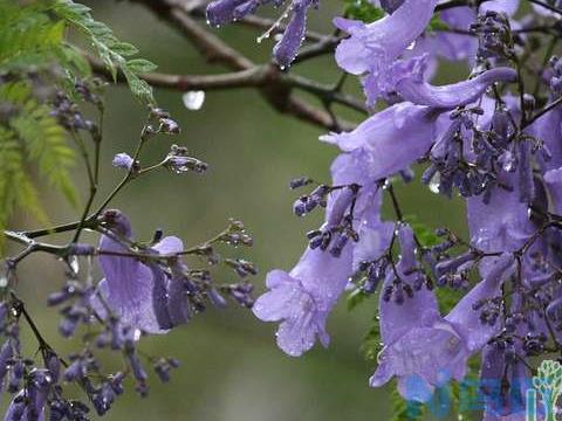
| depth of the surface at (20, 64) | 315mm |
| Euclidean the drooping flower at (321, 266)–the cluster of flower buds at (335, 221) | 25mm |
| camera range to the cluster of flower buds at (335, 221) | 376mm |
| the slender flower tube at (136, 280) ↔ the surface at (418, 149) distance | 68mm |
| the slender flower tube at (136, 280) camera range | 369mm |
